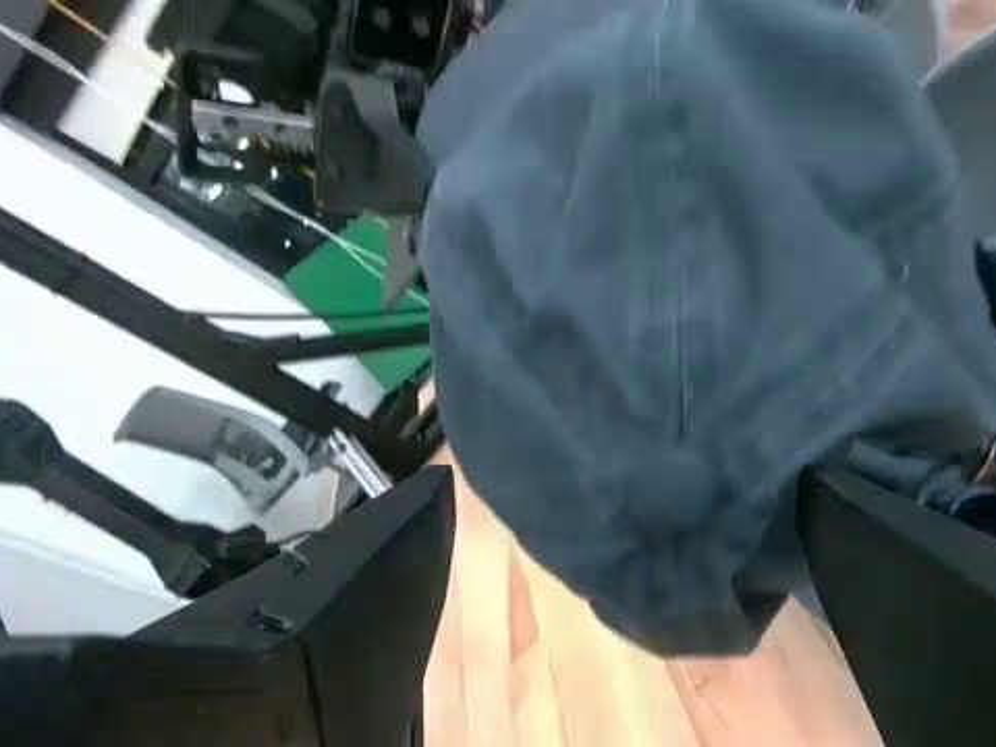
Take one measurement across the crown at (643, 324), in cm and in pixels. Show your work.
True size ~ 10.0 cm
Edge pixels: (434, 351), (977, 282)
Size in the image = sqrt((977 - 434)**2 + (351 - 282)**2) = 547 px
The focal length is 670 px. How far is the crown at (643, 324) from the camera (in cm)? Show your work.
Depth = focal length * true size / size in the image = 670 * 10.0 / 547 = 12.2 cm
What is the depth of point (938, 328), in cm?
11.7
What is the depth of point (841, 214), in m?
0.116
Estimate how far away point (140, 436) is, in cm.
274.8
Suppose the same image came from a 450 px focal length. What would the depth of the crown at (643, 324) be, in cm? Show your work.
Depth = focal length * true size / size in the image = 450 * 10.0 / 547 = 8.2 cm
